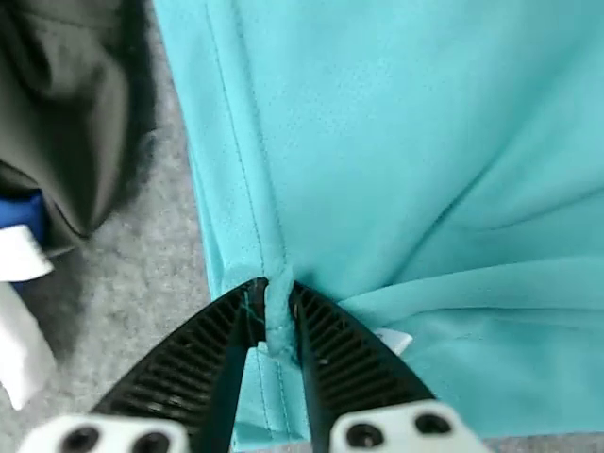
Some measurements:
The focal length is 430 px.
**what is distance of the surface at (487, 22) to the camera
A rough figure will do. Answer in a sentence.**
The depth is 11 cm.

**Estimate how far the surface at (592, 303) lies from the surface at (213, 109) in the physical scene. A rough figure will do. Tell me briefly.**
Somewhere around 12 cm.

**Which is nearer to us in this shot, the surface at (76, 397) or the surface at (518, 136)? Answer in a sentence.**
That would be the surface at (518, 136).

